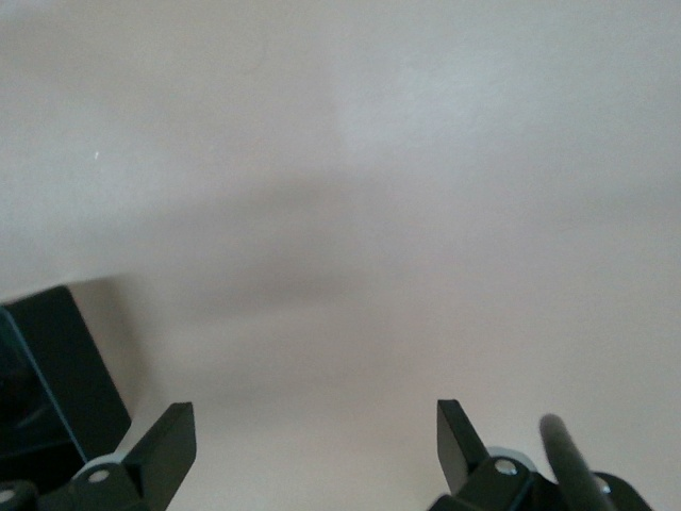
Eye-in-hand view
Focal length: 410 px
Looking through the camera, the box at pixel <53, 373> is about 17.7 inches away.
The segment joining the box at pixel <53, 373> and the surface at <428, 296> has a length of 17.2 inches.
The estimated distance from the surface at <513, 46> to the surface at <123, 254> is 20.3 inches.
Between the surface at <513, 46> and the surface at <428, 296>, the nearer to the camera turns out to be the surface at <513, 46>.
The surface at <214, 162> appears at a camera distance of 18.9 inches.
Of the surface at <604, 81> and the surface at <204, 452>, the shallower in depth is the surface at <604, 81>.
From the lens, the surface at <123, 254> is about 20.3 inches away.
